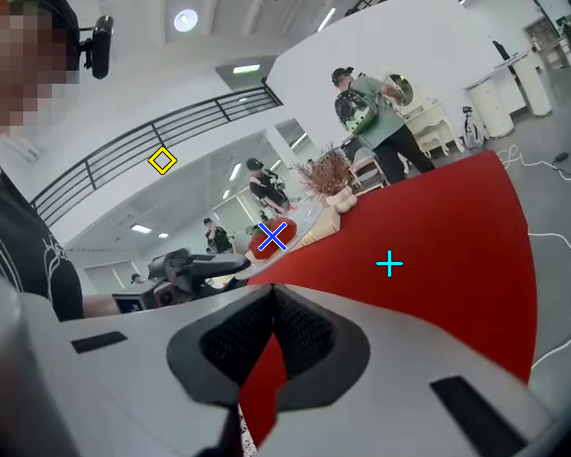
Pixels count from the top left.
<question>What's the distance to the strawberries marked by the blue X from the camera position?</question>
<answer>0.7 ft</answer>
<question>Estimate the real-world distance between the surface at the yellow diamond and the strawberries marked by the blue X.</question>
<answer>10.4 ft</answer>
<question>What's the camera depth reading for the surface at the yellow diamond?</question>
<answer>7.6 ft</answer>
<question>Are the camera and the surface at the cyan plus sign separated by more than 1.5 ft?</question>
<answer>no</answer>
